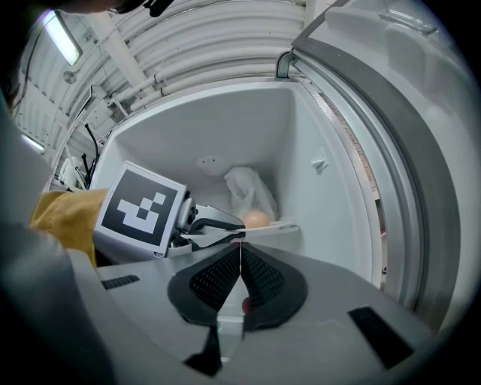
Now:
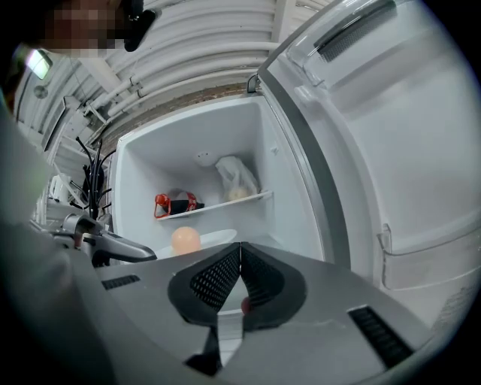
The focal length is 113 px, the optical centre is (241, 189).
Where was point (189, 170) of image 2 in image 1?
[192, 177]
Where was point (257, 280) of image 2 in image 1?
on the gripper
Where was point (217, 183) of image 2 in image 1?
[224, 198]
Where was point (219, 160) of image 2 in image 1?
[229, 170]
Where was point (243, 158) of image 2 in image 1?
[262, 172]
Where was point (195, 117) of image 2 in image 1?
[196, 102]
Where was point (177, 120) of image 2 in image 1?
[172, 106]
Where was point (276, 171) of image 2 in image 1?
[314, 199]
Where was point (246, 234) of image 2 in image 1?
hidden
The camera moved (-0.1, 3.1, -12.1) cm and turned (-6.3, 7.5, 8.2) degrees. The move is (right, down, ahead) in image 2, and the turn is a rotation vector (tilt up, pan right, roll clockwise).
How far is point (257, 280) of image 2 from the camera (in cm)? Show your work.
Match in image 1: it moves with the camera, so can't triangulate
Estimated depth ≈ 7.8 cm
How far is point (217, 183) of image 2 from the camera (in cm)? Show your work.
Match in image 1: (224, 198)
Lens distortion: small
With the camera's turn undone = (224, 198) rotated by (6.3, -7.5, -8.2) degrees = (209, 189)
Disparity in x = 209 - 217 = -8 px, too small to triangulate
Estimated depth ≈ 64.8 cm
